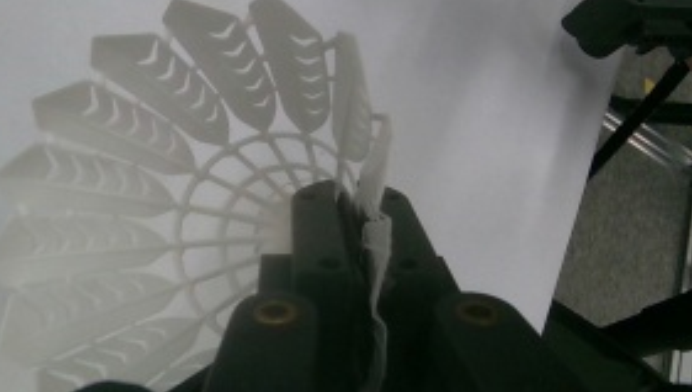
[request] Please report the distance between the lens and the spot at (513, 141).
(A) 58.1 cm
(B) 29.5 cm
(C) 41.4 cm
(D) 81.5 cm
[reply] B
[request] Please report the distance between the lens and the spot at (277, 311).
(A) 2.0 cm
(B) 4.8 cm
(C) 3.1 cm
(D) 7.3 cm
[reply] D
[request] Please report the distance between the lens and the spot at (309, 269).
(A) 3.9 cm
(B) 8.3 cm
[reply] B
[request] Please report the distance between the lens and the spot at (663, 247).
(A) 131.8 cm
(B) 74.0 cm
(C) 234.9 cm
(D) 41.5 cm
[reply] A
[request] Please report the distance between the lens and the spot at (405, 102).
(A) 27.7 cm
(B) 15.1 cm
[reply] A
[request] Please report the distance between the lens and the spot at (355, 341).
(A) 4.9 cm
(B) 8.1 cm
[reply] B
